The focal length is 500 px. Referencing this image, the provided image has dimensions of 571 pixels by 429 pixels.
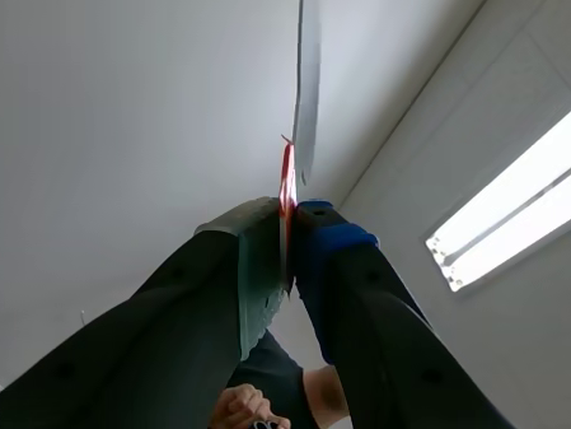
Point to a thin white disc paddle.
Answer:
[308, 66]

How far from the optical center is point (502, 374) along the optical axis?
5.766 ft

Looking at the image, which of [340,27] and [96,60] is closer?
[96,60]

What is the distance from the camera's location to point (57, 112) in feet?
4.269

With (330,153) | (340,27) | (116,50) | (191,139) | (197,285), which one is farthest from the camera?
(330,153)

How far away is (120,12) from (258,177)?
937mm

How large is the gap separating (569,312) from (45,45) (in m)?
1.577

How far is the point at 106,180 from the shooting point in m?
1.617

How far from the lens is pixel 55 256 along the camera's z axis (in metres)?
1.894

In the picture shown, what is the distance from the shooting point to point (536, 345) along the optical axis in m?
1.589

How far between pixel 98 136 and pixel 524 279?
54.59 inches

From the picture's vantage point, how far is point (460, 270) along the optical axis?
5.967 feet

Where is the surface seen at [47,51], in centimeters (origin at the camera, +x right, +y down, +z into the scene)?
(-51.9, -35.8, 113.1)

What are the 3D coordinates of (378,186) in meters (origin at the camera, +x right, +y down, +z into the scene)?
(0.418, -0.126, 2.206)

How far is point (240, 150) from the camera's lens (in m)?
1.751

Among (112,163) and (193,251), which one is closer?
(193,251)

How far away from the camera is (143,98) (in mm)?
1366

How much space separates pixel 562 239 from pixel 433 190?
0.562m
